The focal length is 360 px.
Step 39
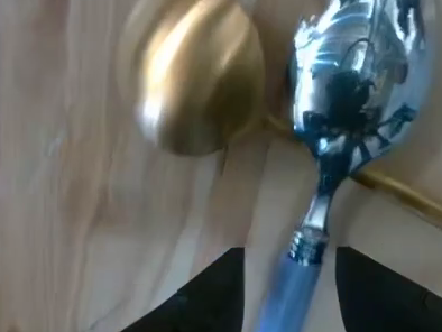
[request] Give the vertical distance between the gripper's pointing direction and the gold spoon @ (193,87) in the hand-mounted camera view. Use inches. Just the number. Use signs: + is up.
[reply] 2.0
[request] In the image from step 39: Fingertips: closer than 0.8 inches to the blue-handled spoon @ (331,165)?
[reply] No.
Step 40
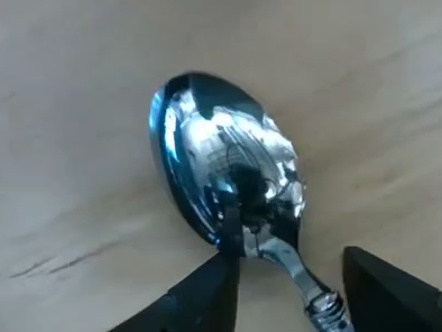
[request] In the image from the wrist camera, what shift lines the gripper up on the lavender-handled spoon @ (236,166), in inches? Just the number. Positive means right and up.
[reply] -0.6, 1.3
